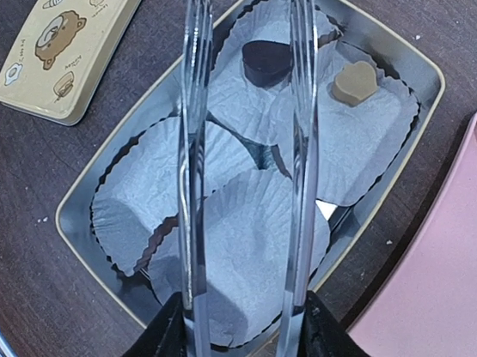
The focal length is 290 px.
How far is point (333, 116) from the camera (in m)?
0.171
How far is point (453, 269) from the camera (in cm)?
14.1
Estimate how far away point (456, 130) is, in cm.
16.3
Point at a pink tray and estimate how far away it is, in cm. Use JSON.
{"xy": [442, 305], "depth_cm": 13.6}
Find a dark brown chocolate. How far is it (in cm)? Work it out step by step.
Pixel: (266, 58)
Edges: (267, 41), (267, 87)
Size in pixels = 87 - 41 = 46 px
Physical size ≈ 2.8 cm
Depth = focal length × physical size / size in pixels = 290 × 2.8 / 46 = 17.7 cm
